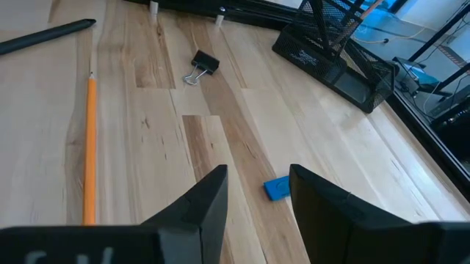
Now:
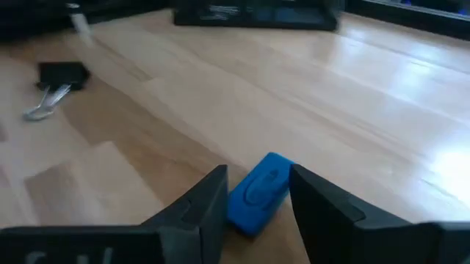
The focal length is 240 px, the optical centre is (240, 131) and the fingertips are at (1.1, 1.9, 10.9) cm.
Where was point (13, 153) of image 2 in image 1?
[178, 98]
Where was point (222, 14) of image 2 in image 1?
[305, 59]
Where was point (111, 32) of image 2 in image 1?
[233, 35]
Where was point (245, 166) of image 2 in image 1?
[275, 172]
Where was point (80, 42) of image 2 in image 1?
[214, 33]
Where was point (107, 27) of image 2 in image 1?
[231, 27]
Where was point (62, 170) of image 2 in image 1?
[197, 119]
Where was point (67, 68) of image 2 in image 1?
[209, 59]
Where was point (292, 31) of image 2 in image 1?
[341, 98]
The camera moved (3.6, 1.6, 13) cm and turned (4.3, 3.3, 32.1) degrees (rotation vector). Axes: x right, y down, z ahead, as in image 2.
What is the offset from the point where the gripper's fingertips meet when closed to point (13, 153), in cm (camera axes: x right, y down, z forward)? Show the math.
Same point in image 1: (178, 98)
Lens distortion: small
Without the rotation = (178, 98) rotated by (-4.3, -3.3, -32.1) degrees = (161, 157)
Parallax in x = 161 − 13 = 148 px
Pixels from centre = 161 − 240 = -79 px
Depth = (focal length × move right − pixels from centre × move ahead) / parallax = (240 × 3.6 − (-79) × 13) / 148 = (864 − (-1027)) / 148 = 1891 / 148 = 12.8 cm
Right of the camera ≈ -12.3 cm
Down from the camera ≈ 1.2 cm
Offset = (right, down, depth) − fingertips = (-12.3, 1.2, 12.8) − (1.1, 1.9, 10.9) = (-13.4, -0.7, 1.9) cm
Would the fingertips close on that exact spot? no
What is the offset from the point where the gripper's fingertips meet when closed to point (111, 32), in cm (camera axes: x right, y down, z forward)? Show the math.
Same point in image 1: (233, 35)
Lens distortion: small
Without the rotation = (233, 35) rotated by (-4.3, -3.3, -32.1) degrees = (176, 75)
Parallax in x = 176 − 111 = 65 px
Pixels from centre = 176 − 240 = -64 px
Depth = (focal length × move right − pixels from centre × move ahead) / parallax = (240 × 3.6 − (-64) × 13) / 65 = (864 − (-832)) / 65 = 1696 / 65 = 26.1 cm
Right of the camera ≈ -14.2 cm
Down from the camera ≈ -11.0 cm
Offset = (right, down, depth) − fingertips = (-14.2, -11.0, 26.1) − (1.1, 1.9, 10.9) = (-15.3, -12.9, 15.2) cm
Would the fingertips close on that exact spot? no
